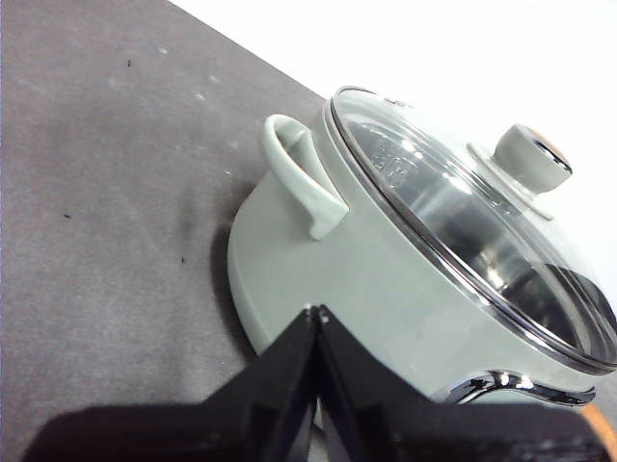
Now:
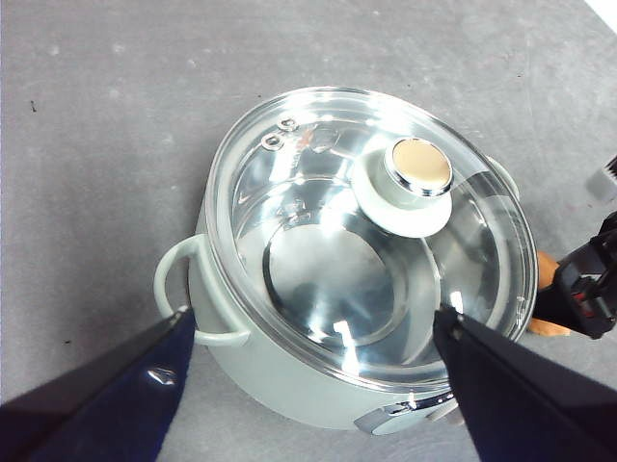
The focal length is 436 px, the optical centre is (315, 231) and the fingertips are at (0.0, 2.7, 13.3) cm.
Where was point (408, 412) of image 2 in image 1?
[513, 391]
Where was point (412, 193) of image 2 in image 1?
[545, 155]
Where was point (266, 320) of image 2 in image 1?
[382, 190]
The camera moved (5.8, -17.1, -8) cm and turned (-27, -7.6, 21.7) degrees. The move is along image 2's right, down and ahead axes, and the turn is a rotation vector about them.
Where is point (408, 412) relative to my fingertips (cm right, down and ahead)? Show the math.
In image 1: (513, 391)
Lens distortion: small
Corrected for the turn = (513, 391) rotated by (27, 7.6, -21.7) degrees = (592, 87)
Parallax in y = 87 − 412 = -325 px
Pixels from centre = 87 − 231 = -144 px
Depth = (focal length × move down − pixels from centre × move ahead) ÷ parallax = (436 × (-17.1) − (-144) × (-8)) ÷ (-325) = (-7455.6 − 1152) ÷ (-325) = -8607.6 ÷ (-325) = 26.5 cm
Right of the camera = (x − centre x) × depth ÷ focal length = (408 − 315) × 26.5 ÷ 436 = 5.7 cm
Down from the camera = (y − centre y) × depth ÷ focal length = (412 − 231) × 26.5 ÷ 436 = 11.0 cm
Offset = (right, down, depth) − fingertips = (5.7, 11.0, 26.5) − (0.0, 2.7, 13.3) = (5.7, 8.3, 13.2) cm
Between the fingers? no
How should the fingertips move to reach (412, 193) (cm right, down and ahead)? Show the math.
In image 1: (545, 155)
Lens distortion: small
Corrected for the turn = (545, 155) rotated by (27, 7.6, -21.7) degrees = (600, -255)
Parallax in y = -255 − 193 = -448 px
Pixels from centre = -255 − 231 = -486 px
Depth = (focal length × move down − pixels from centre × move ahead) ÷ parallax = (436 × (-17.1) − (-486) × (-8)) ÷ (-448) = (-7455.6 − 3888) ÷ (-448) = -11343.6 ÷ (-448) = 25.3 cm
Right of the camera = (x − centre x) × depth ÷ focal length = (412 − 315) × 25.3 ÷ 436 = 5.6 cm
Down from the camera = (y − centre y) × depth ÷ focal length = (193 − 231) × 25.3 ÷ 436 = -2.2 cm
Offset = (right, down, depth) − fingertips = (5.6, -2.2, 25.3) − (0.0, 2.7, 13.3) = (5.6, -4.9, 12.0) cm
Between the fingers? no
